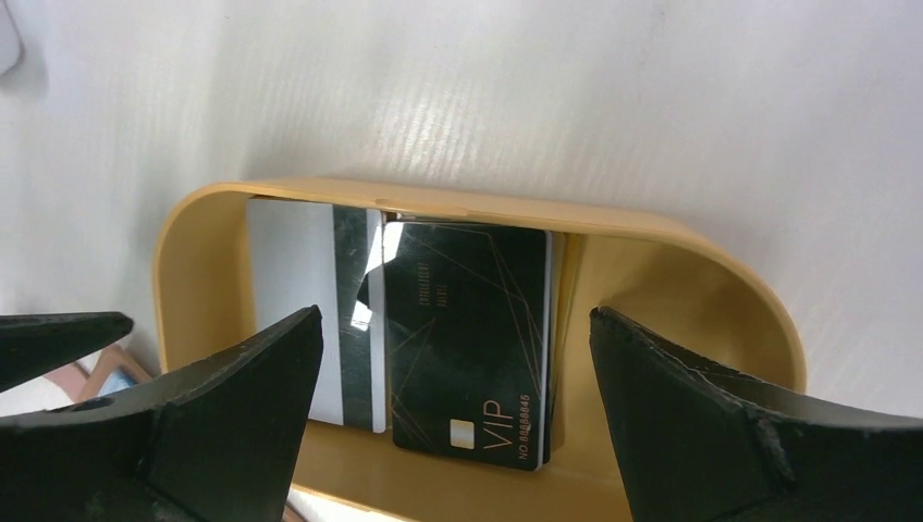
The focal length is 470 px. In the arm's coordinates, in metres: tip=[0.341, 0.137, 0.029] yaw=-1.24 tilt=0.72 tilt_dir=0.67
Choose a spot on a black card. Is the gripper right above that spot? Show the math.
Black card: at (466, 274)
Where the gripper would land: (456, 313)
Gap right in the image ≈ 0.004 m
Gap up in the image ≈ 0.014 m
Image right, in the arm's axes = (cos(yaw), sin(yaw)) = (cos(-1.24), sin(-1.24)) = (0.325, -0.946)
Image up, in the arm's axes = (-sin(yaw), cos(yaw)) = (0.946, 0.325)
Move = gap right × image right + gap up × image up = 0.004 × (0.325, -0.946) + 0.014 × (0.946, 0.325) = (0.015, 0.001) m
New position = tip + move = (0.341, 0.137) + (0.015, 0.001) = (0.356, 0.138) m
Distance to move = √(0.015² + 0.001²) = 0.015 m
Lined up (within 0.02 m)? 0.015 < 0.02, so yes
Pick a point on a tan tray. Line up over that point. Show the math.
Tan tray: at (655, 272)
Where the gripper would land: (456, 313)
Gap right in the image ≈ 0.061 m
Gap up in the image ≈ 0.014 m
Image right, in the arm's axes = (cos(yaw), sin(yaw)) = (cos(-1.24), sin(-1.24)) = (0.325, -0.946)
Image up, in the arm's axes = (-sin(yaw), cos(yaw)) = (0.946, 0.325)
Move = gap right × image right + gap up × image up = 0.061 × (0.325, -0.946) + 0.014 × (0.946, 0.325) = (0.033, -0.053) m
New position = tip + move = (0.341, 0.137) + (0.033, -0.053) = (0.374, 0.084) m
Distance to move = √(0.033² + (-0.053)²) = 0.062 m
Already lined up (within 0.02 m)? 0.062 ≥ 0.02, so no
